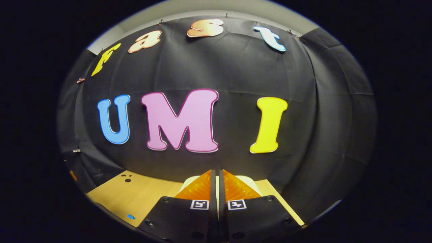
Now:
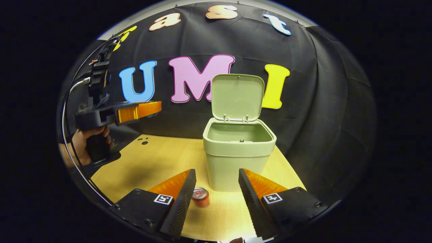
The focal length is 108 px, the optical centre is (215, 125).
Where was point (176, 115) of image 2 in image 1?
[155, 161]
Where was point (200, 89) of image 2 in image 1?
[178, 136]
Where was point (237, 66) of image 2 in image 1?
[221, 105]
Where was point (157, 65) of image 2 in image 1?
[130, 101]
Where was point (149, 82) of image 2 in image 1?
[124, 121]
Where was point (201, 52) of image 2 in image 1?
[178, 86]
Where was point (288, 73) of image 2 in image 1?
[285, 106]
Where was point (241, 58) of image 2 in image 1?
[227, 92]
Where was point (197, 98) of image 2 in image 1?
[176, 146]
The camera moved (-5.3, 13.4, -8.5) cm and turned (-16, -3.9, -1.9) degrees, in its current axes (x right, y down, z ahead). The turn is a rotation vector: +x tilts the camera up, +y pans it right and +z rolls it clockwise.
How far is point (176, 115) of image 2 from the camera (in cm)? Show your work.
Match in image 1: (155, 161)
Lens distortion: too large to triangulate
Depth ≈ 65.5 cm
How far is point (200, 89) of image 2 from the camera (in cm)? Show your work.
Match in image 1: (178, 136)
Lens distortion: too large to triangulate
Depth ≈ 54.7 cm
